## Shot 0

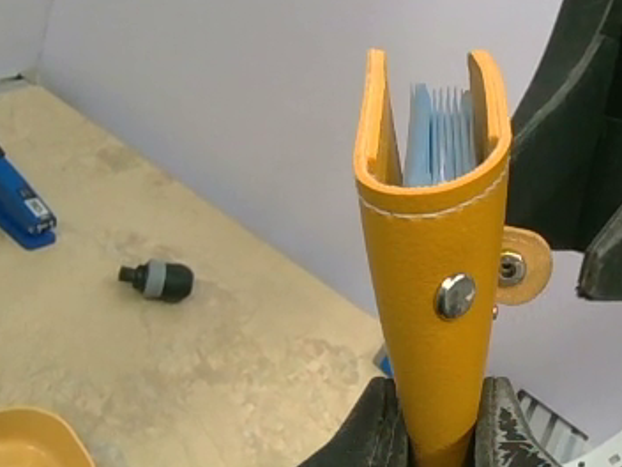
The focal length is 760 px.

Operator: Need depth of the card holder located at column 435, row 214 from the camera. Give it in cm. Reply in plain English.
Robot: Looks like 9.1 cm.
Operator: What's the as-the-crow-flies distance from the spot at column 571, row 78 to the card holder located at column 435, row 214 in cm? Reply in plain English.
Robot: Roughly 16.8 cm in a straight line.
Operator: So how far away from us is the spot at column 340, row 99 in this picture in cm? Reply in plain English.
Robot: Close to 86.4 cm.
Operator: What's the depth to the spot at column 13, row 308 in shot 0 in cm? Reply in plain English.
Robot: It's 75.1 cm away.
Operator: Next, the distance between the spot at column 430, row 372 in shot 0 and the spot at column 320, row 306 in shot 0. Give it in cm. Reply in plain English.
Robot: Estimated: 79.0 cm.
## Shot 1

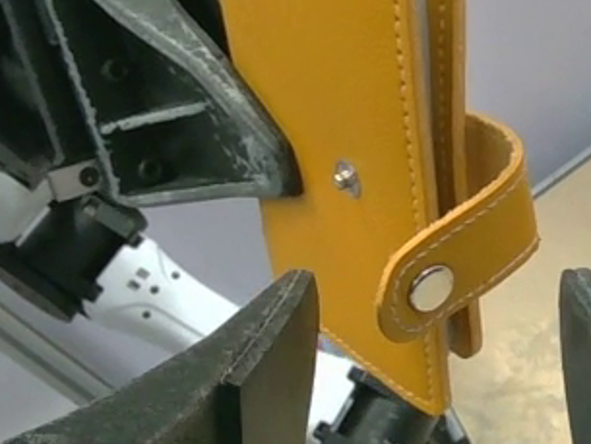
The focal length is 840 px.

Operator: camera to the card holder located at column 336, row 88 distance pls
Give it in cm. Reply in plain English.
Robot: 17.2 cm.
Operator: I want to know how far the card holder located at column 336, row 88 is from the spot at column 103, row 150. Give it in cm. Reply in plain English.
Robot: About 10.1 cm apart.
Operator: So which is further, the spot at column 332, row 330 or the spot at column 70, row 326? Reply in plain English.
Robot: Looks like the spot at column 70, row 326.
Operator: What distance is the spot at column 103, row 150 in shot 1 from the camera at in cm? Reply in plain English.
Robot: The spot at column 103, row 150 in shot 1 sits about 25.2 cm away.
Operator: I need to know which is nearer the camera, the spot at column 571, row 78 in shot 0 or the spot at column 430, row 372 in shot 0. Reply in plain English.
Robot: the spot at column 430, row 372 in shot 0
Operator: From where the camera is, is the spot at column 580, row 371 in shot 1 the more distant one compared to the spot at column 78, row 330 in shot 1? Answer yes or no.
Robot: no
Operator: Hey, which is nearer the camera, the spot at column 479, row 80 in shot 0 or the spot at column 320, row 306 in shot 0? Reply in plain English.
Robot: Going with the spot at column 479, row 80 in shot 0.
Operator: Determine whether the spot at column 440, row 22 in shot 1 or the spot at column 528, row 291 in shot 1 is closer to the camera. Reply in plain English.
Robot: Should be the spot at column 440, row 22 in shot 1.
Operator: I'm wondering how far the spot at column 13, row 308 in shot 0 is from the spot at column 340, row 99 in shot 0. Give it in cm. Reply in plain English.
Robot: ~38.1 cm
